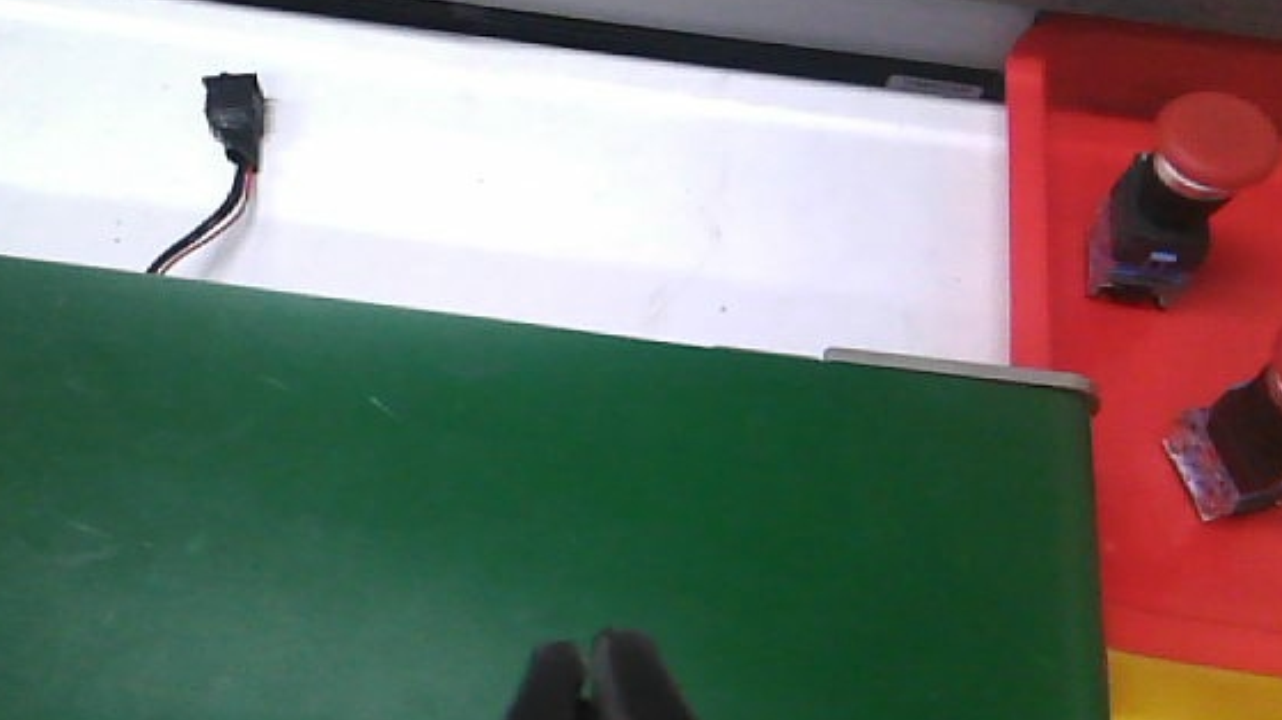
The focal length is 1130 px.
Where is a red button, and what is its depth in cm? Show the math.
Position in the image: (1218, 136)
Endpoints: (1159, 142), (1278, 142)
Apparent size = 1278 - 1159 = 119 px
Actual size ~ 3.6 cm
Distance = focal length * actual size / apparent size = 1130 * 3.6 / 119 = 34.2 cm
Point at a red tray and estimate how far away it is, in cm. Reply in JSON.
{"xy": [1228, 592], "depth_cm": 36.6}
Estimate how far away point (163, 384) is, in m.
0.32
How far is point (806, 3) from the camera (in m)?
0.45
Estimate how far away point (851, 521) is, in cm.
30.6
